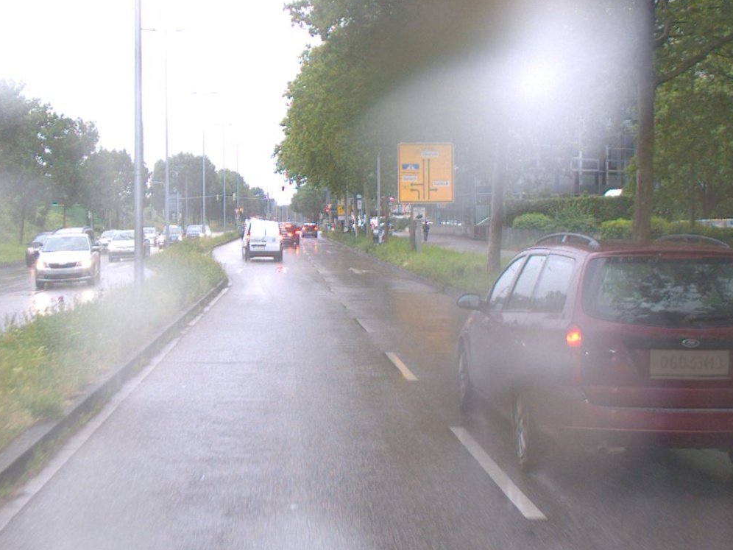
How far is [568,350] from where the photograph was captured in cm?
671

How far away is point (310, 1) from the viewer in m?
35.1

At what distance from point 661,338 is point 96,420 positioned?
15.5ft

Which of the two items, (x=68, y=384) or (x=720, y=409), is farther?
(x=68, y=384)

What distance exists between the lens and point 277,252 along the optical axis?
181 feet

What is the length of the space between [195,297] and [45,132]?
54023 mm

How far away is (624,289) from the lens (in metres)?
6.71

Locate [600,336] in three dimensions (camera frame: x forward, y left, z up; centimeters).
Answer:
(709, -137, -34)

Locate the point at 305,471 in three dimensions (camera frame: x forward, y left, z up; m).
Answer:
(7.55, 0.38, -1.18)

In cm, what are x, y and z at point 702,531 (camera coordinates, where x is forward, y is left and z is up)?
(659, -182, -133)

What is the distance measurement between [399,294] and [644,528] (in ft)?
161

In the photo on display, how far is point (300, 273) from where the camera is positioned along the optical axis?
55390 mm

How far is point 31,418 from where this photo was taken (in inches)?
326

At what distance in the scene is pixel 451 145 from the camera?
181ft

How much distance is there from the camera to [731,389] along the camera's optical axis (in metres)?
6.69

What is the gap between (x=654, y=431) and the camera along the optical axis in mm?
6618

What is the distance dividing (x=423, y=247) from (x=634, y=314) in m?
44.8

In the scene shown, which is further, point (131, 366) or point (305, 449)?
point (131, 366)

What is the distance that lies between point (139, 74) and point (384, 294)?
35563 millimetres

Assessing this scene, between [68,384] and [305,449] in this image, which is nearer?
[305,449]

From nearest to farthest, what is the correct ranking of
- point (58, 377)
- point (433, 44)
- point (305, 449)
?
1. point (305, 449)
2. point (58, 377)
3. point (433, 44)

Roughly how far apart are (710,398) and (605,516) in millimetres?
853

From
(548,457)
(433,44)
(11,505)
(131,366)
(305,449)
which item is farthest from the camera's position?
(433,44)
